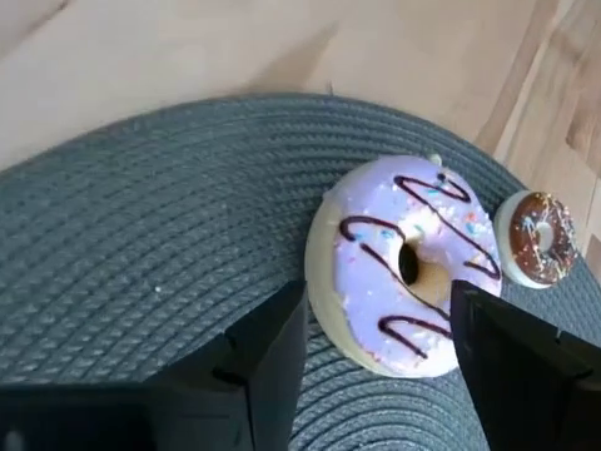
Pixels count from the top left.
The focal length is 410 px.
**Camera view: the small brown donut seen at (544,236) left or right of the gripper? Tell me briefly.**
The answer is right.

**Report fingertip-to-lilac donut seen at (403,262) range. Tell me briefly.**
About 1.6 inches from the lilac donut seen at (403,262).

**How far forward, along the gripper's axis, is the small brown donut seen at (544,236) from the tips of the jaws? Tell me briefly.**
3.4 inches more.

